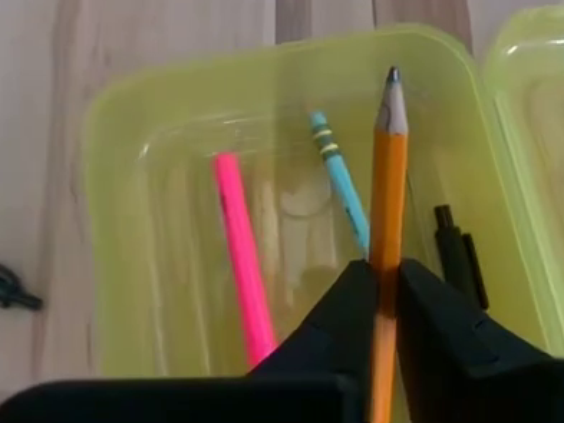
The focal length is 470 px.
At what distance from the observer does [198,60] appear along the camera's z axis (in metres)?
0.206

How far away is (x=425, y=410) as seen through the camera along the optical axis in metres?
0.073

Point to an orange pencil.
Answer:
[386,198]

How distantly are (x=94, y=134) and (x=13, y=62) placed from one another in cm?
5.1

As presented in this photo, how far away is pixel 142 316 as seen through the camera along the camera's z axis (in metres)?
0.186

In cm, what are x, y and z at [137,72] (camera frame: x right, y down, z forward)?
(-6.2, -6.1, 20.8)

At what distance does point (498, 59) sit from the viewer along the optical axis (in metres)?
0.192

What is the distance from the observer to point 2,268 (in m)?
0.194

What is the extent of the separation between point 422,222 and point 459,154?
34mm

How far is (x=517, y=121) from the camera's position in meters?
0.186

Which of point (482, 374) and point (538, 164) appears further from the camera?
point (538, 164)

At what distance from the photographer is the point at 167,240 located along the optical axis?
190 millimetres

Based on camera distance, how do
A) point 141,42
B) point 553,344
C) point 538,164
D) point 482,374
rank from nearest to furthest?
point 482,374
point 553,344
point 538,164
point 141,42

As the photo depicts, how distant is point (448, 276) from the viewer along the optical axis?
0.170 metres

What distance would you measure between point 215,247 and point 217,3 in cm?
11.0

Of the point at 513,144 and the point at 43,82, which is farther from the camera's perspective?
the point at 43,82

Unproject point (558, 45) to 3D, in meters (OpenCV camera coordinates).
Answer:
(0.123, -0.074, 0.191)

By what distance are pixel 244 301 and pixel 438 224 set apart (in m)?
0.079

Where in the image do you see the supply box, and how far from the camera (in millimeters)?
(155, 168), 197 millimeters
